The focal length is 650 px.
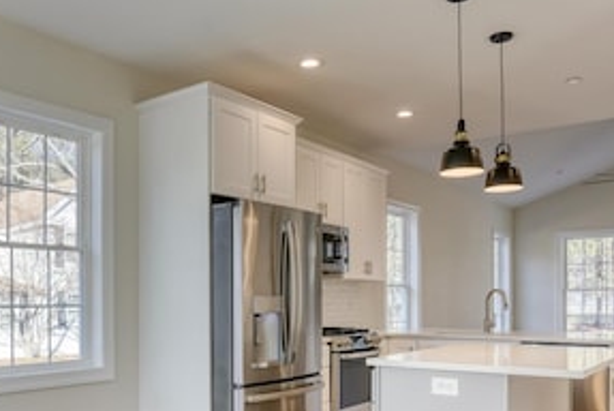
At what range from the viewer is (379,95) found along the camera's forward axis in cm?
517

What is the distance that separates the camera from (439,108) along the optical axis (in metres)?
5.57

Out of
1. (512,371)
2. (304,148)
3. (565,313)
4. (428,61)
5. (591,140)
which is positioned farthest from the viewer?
(565,313)

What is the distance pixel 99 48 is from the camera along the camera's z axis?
3939mm

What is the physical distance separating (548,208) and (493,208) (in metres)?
1.36

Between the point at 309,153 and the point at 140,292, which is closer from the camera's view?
the point at 140,292

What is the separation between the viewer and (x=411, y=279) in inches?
303

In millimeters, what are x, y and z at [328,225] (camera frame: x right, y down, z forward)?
(150, 187, 5523)

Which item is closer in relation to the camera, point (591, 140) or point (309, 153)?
point (309, 153)

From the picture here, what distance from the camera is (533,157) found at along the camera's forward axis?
858 centimetres

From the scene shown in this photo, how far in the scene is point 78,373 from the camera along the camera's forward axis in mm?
3601

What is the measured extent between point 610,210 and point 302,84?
7.60 m

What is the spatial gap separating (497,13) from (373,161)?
3336mm

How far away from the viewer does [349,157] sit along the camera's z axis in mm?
5906

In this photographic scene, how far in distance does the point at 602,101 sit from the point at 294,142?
2.46 meters

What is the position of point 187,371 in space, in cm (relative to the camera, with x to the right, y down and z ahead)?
(-73, 101, 383)

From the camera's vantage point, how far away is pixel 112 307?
3859mm

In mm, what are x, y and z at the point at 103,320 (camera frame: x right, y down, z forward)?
(-1243, 694, 3802)

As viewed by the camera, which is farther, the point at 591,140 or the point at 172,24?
the point at 591,140

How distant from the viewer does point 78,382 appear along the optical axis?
11.8ft

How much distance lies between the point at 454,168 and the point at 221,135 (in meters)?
1.37

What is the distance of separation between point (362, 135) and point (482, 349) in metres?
3.07

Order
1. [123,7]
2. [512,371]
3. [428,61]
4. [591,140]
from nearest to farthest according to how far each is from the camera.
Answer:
[512,371]
[123,7]
[428,61]
[591,140]
